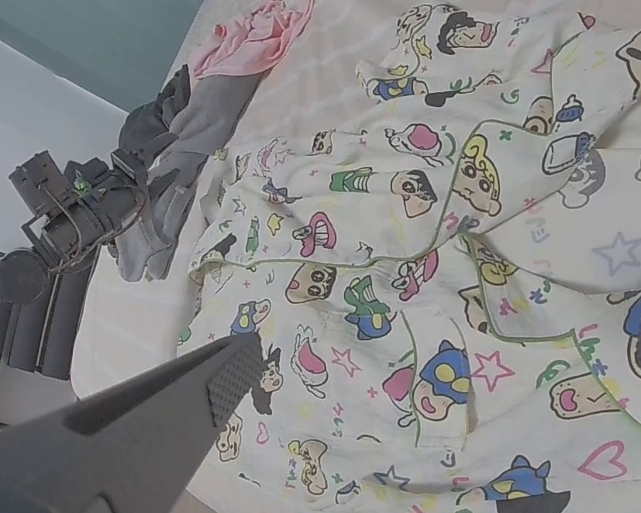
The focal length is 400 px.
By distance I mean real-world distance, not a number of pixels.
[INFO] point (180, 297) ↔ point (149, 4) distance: 175.3 cm
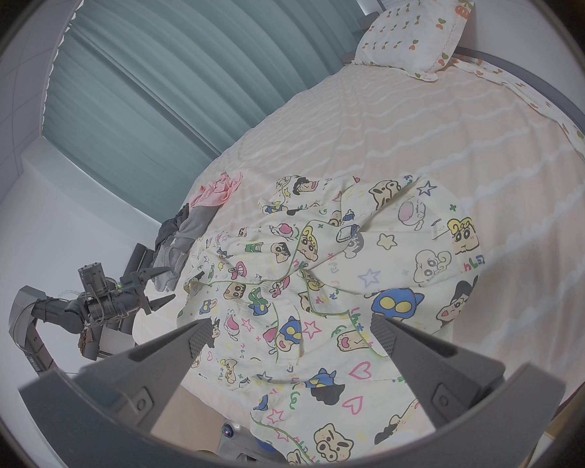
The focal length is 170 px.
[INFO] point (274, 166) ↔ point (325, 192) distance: 28.7 cm
